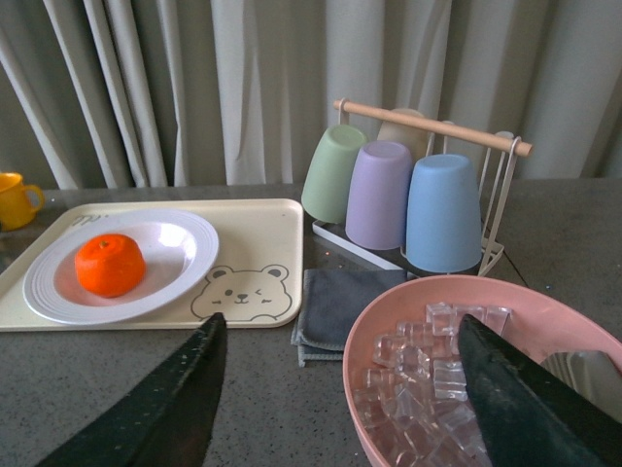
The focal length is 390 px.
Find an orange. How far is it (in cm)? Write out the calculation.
Pixel: (111, 267)
Edges: (98, 236), (120, 295)
Apparent size = sqrt((120 - 98)**2 + (295 - 236)**2) = 63 px
Actual size ~ 7.1 cm
Depth = focal length * actual size / apparent size = 390 * 7.1 / 63 = 44.0 cm
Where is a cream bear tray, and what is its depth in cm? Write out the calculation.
Pixel: (258, 267)
Edges: (9, 267), (301, 262)
Apparent size = sqrt((301 - 9)**2 + (267 - 262)**2) = 292 px
Actual size ~ 37.5 cm
Depth = focal length * actual size / apparent size = 390 * 37.5 / 292 = 50.1 cm
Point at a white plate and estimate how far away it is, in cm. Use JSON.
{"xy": [178, 242], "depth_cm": 52.5}
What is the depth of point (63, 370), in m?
0.366
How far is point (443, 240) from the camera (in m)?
0.377
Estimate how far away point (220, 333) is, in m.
0.091
